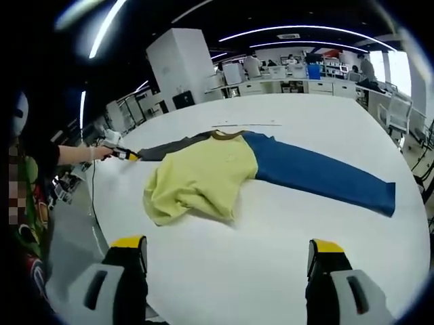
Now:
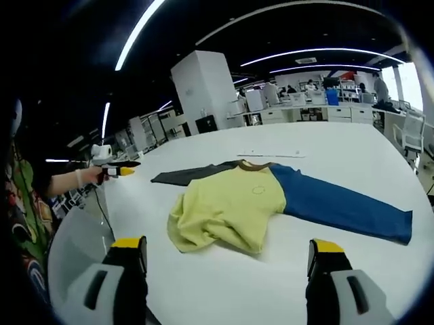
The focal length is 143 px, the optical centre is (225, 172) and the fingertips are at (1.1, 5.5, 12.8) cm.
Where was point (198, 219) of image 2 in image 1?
[170, 189]
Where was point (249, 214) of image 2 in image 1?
[220, 181]
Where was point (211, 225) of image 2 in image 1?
[183, 194]
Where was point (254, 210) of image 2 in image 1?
[226, 177]
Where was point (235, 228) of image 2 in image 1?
[206, 196]
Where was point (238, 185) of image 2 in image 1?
[211, 154]
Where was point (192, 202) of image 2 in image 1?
[165, 174]
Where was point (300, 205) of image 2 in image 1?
[273, 171]
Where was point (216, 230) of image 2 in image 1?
[188, 199]
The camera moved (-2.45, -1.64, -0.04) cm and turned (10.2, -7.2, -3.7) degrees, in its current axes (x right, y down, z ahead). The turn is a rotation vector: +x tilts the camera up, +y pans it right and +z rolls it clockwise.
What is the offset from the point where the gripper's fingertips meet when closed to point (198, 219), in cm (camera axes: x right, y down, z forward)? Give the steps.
Same point in image 1: (170, 189)
Lens distortion: too large to triangulate
Depth by eye ≈ 26.1 cm
Right of the camera ≈ -5.2 cm
Down from the camera ≈ 9.0 cm
From the fingertips = (right, down, depth) − fingertips = (-5.2, 9.0, 26.1) − (1.1, 5.5, 12.8) = (-6.3, 3.5, 13.3) cm
Between the fingers? no
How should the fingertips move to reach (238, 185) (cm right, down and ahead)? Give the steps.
Same point in image 1: (211, 154)
Lens distortion: small
Corrected for the turn = (211, 154) rotated by (-10.2, 7.2, 3.7) degrees = (229, 179)
Disparity in x = 229 − 238 = -9 px, too small to triangulate
Depth by eye ≈ 39.2 cm
Right of the camera = (x − centre x) × depth ÷ focal length = (238 − 225) × 39.2 ÷ 143 = 3.6 cm
Down from the camera = (y − centre y) × depth ÷ focal length = (185 − 172) × 39.2 ÷ 143 = 3.6 cm
From the fingertips = (right, down, depth) − fingertips = (3.6, 3.6, 39.2) − (1.1, 5.5, 12.8) = (2.5, -1.9, 26.4) cm
Between the fingers? no
